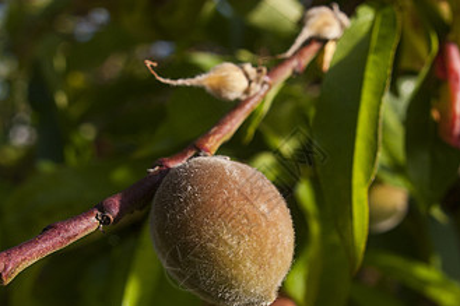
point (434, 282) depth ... 27 cm
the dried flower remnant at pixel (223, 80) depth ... 18 cm
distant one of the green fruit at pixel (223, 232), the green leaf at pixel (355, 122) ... the green leaf
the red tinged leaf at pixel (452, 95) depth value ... 21 cm
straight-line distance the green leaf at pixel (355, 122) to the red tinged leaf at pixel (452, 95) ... 3 cm
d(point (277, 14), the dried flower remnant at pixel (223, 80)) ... 11 cm
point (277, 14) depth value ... 28 cm
